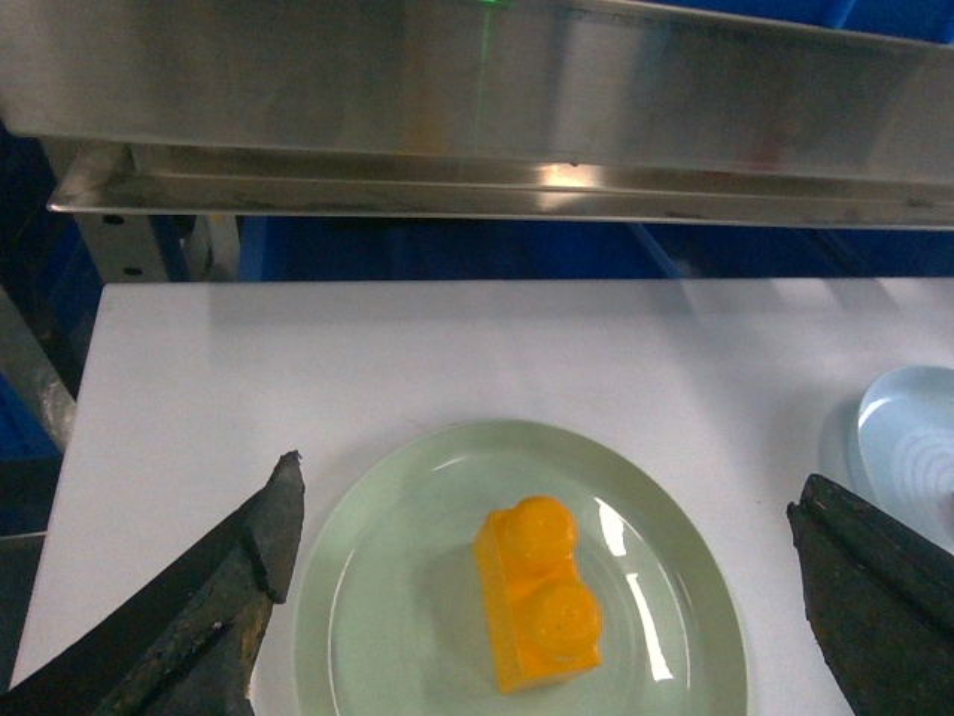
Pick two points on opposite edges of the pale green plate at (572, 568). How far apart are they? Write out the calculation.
Real span ~ 17.5 cm
Edges: (307, 568), (717, 568)
Span in pixels = 717 - 307 = 410 px
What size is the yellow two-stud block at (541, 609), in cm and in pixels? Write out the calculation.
Real span ~ 6.3 cm
Edges: (521, 500), (555, 680)
Span in pixels = sqrt((555 - 521)**2 + (680 - 500)**2) = 183 px
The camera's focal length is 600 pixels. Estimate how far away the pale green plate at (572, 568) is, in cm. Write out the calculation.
Distance = focal length * real span / span in pixels = 600 * 17.5 / 410 = 25.6 cm
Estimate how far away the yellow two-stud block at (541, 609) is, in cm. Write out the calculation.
Distance = focal length * real span / span in pixels = 600 * 6.3 / 183 = 20.7 cm
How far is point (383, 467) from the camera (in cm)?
26.5
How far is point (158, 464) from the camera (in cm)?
26.8
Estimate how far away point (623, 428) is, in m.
0.329
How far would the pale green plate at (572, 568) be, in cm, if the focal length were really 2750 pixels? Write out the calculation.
Distance = focal length * real span / span in pixels = 2750 * 17.5 / 410 = 117.4 cm
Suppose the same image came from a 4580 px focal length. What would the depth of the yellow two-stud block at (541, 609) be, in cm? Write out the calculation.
Distance = focal length * real span / span in pixels = 4580 * 6.3 / 183 = 157.7 cm
